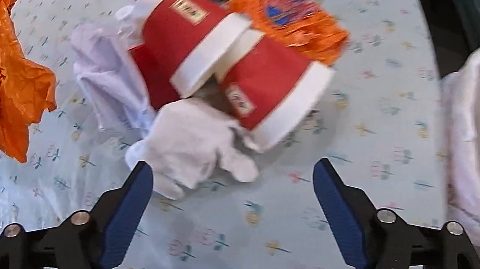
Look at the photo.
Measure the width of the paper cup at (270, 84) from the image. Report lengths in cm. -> 7.9
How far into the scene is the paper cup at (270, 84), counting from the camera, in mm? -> 207
